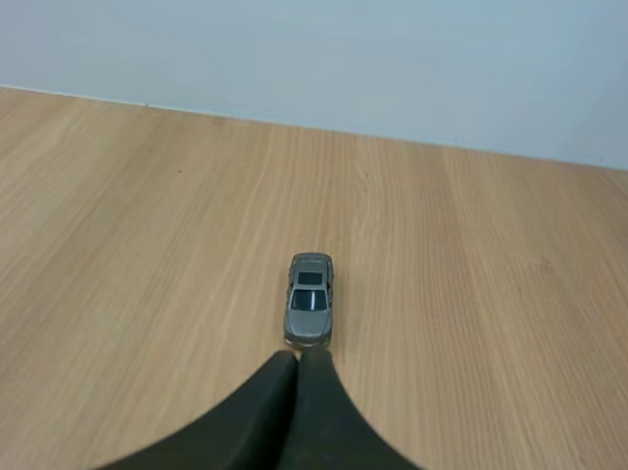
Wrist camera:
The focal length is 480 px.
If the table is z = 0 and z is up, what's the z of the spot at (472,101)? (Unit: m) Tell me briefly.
Measured up from the table, the spot at (472,101) is at 0.044m.
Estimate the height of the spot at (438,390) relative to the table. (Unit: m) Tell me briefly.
The spot at (438,390) is 0.000m above the table.
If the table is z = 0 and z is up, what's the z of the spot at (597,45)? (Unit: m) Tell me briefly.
The spot at (597,45) is 0.109m above the table.
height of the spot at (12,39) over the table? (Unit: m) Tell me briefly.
The spot at (12,39) is 0.040m above the table.
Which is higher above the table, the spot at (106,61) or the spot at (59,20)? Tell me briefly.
Of the spot at (106,61) and the spot at (59,20), the spot at (59,20) is higher.
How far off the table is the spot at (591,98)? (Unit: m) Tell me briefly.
Measured up from the table, the spot at (591,98) is at 0.063m.
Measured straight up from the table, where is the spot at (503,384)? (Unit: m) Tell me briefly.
Measured up from the table, the spot at (503,384) is at 0.000m.
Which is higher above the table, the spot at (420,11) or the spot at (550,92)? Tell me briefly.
Of the spot at (420,11) and the spot at (550,92), the spot at (420,11) is higher.
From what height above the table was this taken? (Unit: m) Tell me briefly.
The lens's height over the table is 0.216m.
